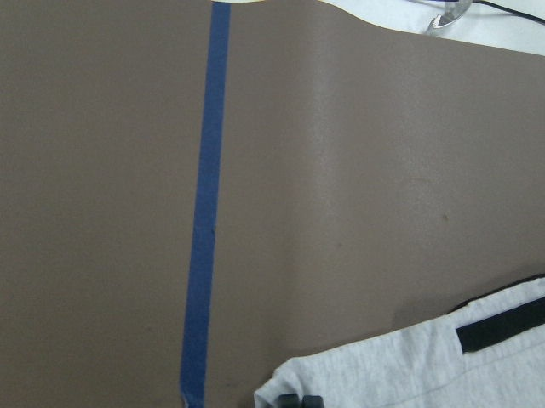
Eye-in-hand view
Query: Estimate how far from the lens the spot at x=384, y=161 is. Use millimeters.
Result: 208 millimeters.
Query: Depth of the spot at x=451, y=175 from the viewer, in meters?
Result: Looks like 0.214 meters.
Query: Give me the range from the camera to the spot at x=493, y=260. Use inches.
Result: 8.0 inches or so.
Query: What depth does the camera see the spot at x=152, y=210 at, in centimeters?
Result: The depth is 17.7 centimeters.
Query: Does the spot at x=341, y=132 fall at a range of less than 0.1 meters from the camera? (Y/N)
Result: N
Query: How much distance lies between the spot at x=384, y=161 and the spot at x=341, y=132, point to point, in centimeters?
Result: Just about 2.7 centimeters.
